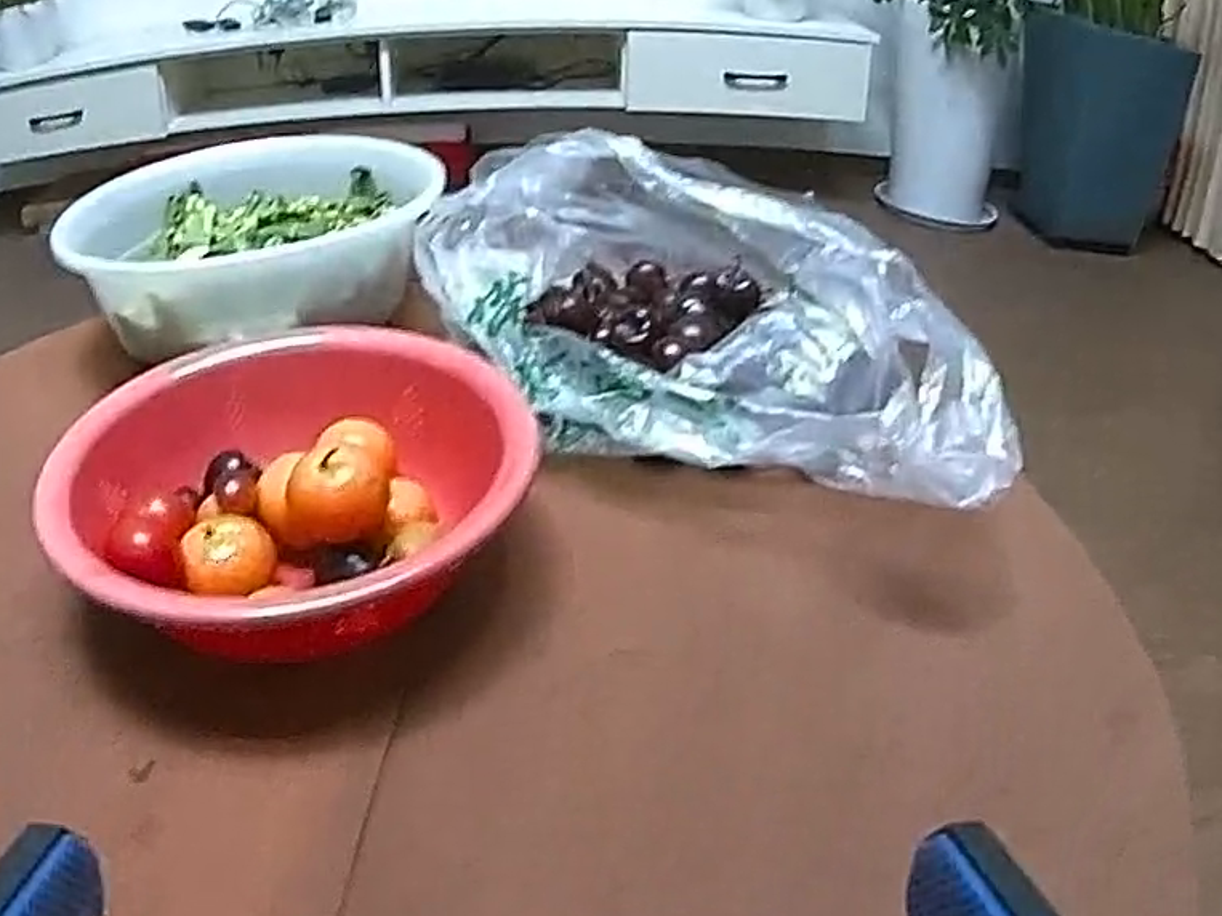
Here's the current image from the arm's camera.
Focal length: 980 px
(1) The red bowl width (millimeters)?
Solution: 182 mm.
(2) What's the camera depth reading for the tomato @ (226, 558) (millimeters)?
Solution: 355 mm.
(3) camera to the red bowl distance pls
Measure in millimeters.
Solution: 403 mm.
